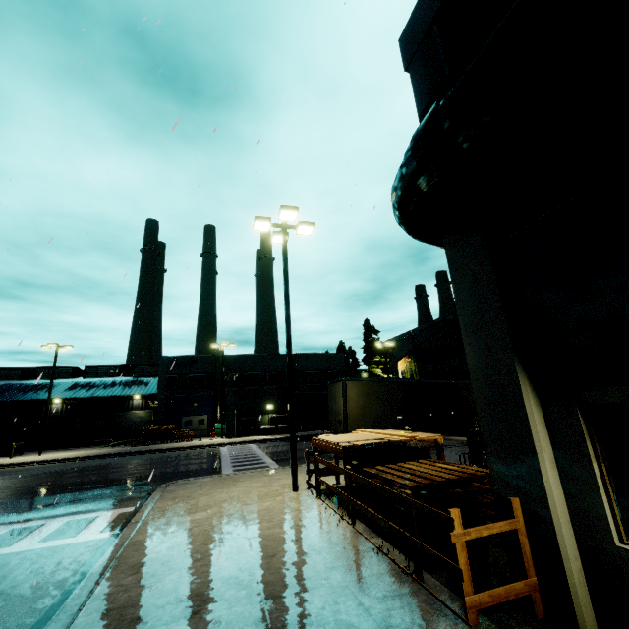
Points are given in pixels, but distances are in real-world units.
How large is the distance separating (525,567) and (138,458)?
26.2 m

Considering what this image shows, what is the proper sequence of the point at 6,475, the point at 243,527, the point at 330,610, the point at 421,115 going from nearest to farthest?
the point at 330,610 < the point at 421,115 < the point at 243,527 < the point at 6,475

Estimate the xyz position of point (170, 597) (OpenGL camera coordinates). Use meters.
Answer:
(-2.17, -4.25, -4.73)

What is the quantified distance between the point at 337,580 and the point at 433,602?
4.73 feet

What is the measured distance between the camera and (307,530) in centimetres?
694

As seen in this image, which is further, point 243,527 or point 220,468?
point 220,468

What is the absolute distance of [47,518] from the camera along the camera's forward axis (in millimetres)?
10047

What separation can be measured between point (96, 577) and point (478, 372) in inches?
290

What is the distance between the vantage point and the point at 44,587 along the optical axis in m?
5.81

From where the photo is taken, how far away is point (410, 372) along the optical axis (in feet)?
123

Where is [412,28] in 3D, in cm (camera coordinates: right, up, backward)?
(218, 638, -702)

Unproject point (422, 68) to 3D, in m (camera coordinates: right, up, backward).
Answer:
(2.30, 5.26, -6.72)

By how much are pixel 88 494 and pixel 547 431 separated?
16.2m

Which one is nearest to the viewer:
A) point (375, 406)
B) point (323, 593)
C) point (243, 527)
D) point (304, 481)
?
point (323, 593)

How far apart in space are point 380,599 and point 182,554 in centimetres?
401

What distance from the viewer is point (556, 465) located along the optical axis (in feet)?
13.5

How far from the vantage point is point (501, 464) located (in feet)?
15.3

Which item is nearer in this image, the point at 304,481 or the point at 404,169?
the point at 404,169

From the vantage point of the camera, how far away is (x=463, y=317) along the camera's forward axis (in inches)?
214

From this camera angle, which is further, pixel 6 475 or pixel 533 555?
pixel 6 475

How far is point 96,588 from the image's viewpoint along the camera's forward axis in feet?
16.8

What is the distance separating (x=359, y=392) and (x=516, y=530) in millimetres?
12734

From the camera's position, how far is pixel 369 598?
438cm
